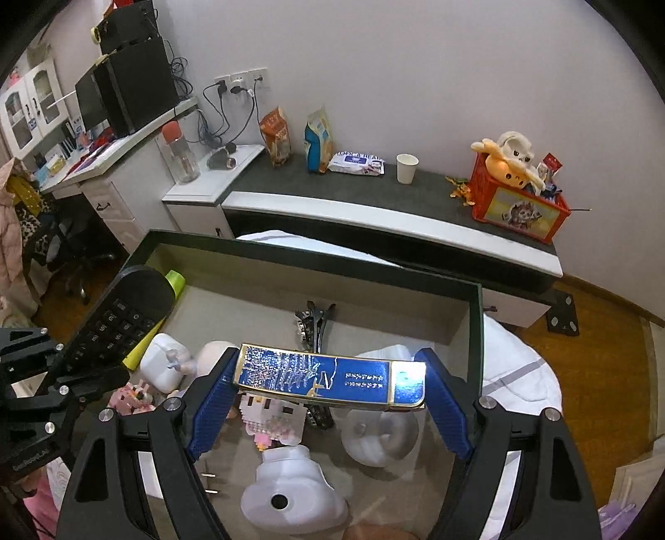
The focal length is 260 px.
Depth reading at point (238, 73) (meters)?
0.689 m
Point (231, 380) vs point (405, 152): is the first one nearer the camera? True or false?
true
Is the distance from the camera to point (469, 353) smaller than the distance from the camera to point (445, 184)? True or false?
true
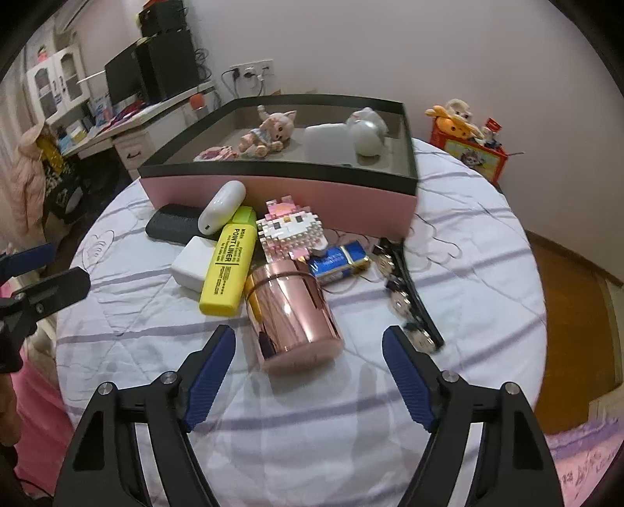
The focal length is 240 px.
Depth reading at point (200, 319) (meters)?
0.156 m
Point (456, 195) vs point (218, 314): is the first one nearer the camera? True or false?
false
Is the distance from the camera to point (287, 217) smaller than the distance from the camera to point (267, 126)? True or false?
true
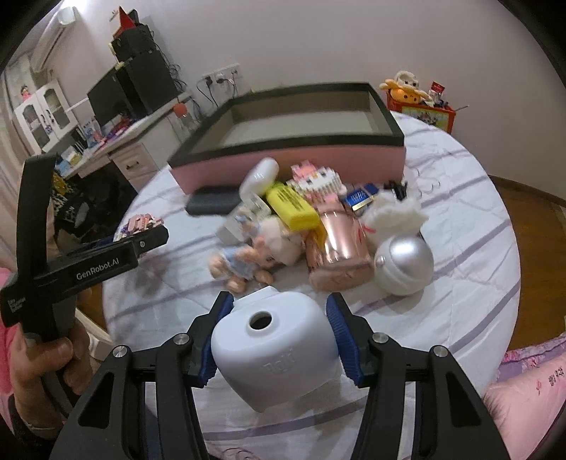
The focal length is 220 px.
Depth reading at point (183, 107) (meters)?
0.904 m
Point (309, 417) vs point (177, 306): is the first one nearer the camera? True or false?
true
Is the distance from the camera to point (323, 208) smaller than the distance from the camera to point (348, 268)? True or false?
false
